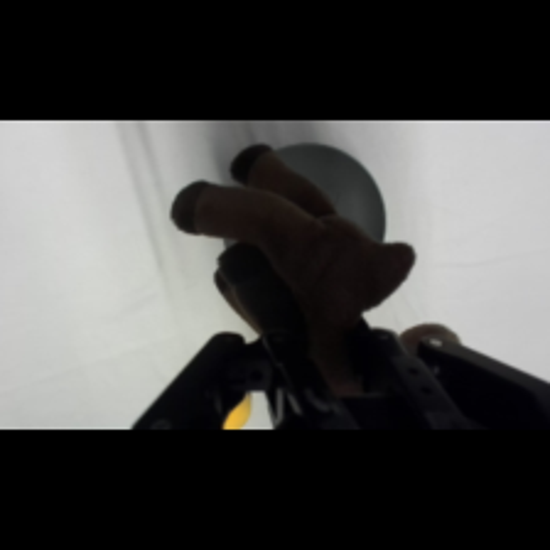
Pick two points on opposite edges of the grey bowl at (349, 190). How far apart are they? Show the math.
Real span ≈ 12.0 cm
Edge pixels: (302, 144), (384, 222)
Apparent span = √((384 − 302)² + (222 − 144)²) = 113 px
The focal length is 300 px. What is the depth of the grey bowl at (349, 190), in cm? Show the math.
Depth = focal length × real span / apparent span = 300 × 12.0 / 113 = 31.9 cm
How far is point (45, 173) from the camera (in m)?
0.34
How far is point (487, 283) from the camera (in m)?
0.42
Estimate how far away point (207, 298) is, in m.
0.39
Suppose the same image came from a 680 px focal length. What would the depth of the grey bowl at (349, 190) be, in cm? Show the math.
Depth = focal length × real span / apparent span = 680 × 12.0 / 113 = 72.2 cm
